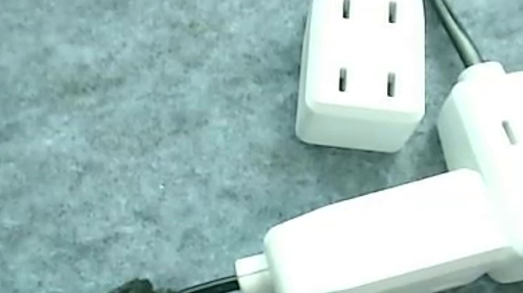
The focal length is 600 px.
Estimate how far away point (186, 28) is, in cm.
18.2
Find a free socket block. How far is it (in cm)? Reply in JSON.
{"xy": [358, 55], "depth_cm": 15.3}
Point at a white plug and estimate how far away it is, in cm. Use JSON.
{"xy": [383, 252], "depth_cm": 12.8}
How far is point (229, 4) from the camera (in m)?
0.185
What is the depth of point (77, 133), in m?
0.171
